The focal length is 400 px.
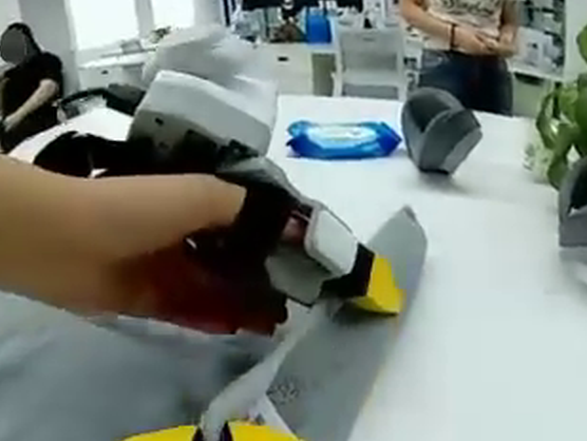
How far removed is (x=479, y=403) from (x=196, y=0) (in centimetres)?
737.6

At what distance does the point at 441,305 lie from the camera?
1.014ft

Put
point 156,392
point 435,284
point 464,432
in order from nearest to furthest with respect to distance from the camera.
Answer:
point 464,432
point 156,392
point 435,284

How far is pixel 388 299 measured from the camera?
0.802ft

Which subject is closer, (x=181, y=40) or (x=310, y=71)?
(x=181, y=40)

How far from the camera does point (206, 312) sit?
20.3 centimetres

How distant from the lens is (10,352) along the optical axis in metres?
0.238

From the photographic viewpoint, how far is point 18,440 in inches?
6.88

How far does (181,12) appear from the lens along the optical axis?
239.00 inches

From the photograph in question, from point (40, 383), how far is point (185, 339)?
0.358 feet

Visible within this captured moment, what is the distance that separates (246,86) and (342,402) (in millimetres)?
179

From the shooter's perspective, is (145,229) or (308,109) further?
(308,109)

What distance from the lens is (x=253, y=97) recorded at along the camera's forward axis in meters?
0.204

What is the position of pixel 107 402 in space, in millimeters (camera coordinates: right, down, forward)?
(-112, 115, 213)

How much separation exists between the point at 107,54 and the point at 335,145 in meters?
5.258

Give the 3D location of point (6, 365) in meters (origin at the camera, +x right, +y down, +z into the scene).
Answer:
(-0.207, 0.108, 0.226)

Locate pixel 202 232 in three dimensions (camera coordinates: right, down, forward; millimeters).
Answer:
(-42, 6, 183)

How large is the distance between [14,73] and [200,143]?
2441 millimetres

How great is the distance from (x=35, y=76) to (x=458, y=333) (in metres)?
2.512

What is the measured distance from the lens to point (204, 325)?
206 mm

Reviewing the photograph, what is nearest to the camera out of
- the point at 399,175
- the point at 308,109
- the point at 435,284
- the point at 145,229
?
the point at 145,229

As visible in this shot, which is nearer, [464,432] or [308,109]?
[464,432]

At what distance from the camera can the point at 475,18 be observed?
103.2cm
